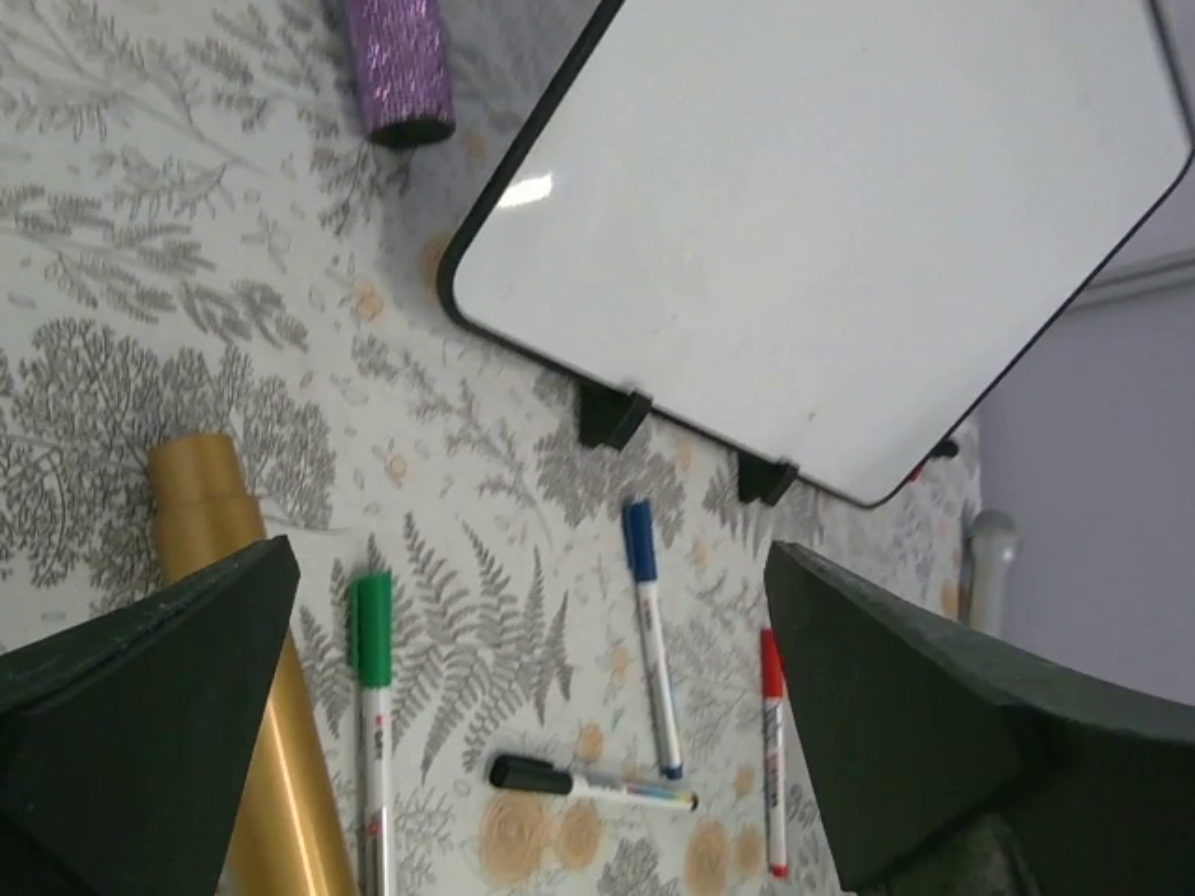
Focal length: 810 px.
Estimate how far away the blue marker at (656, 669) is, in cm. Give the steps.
True size ≈ 14.0 cm
Edges: (635, 503), (670, 779)
Apparent size = √((670 − 635)² + (779 − 503)²) = 278 px
Depth = focal length × true size ÷ apparent size = 810 × 14.0 ÷ 278 = 40.8 cm
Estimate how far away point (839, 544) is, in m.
0.595
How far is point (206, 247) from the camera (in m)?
0.272
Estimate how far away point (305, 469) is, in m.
0.287
